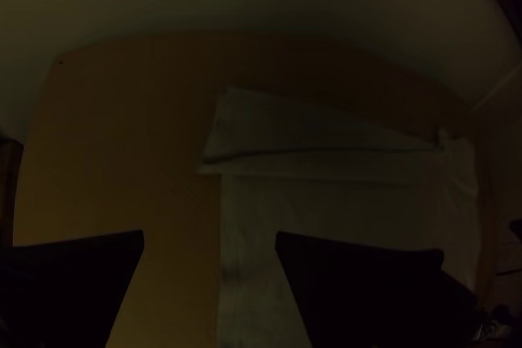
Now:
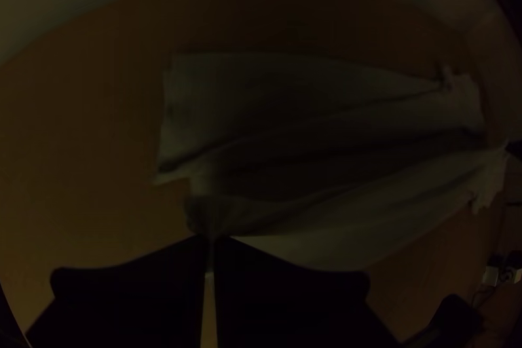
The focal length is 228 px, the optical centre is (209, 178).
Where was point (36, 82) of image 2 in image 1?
[107, 75]
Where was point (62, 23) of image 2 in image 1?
[137, 36]
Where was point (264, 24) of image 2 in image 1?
[294, 78]
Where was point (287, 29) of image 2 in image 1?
[311, 85]
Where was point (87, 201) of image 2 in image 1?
[133, 174]
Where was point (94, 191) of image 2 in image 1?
[142, 168]
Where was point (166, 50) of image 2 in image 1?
[219, 81]
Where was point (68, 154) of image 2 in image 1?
[126, 135]
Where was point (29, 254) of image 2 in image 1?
[59, 207]
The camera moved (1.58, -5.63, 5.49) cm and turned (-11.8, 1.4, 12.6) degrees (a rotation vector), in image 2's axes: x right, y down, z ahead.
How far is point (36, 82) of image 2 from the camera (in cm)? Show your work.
Match in image 1: (107, 75)
Lens distortion: too large to triangulate
Estimated depth ≈ 19.8 cm
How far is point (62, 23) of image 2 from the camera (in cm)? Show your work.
Match in image 1: (137, 36)
Lens distortion: too large to triangulate
Estimated depth ≈ 21.1 cm
